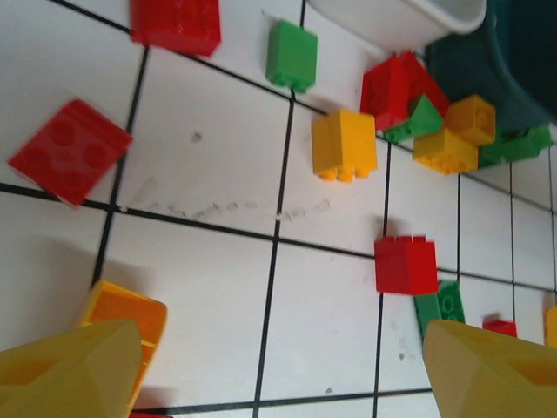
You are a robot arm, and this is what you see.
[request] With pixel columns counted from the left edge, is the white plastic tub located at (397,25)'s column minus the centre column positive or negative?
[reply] positive
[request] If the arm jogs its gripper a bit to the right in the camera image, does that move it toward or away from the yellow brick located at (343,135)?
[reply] toward
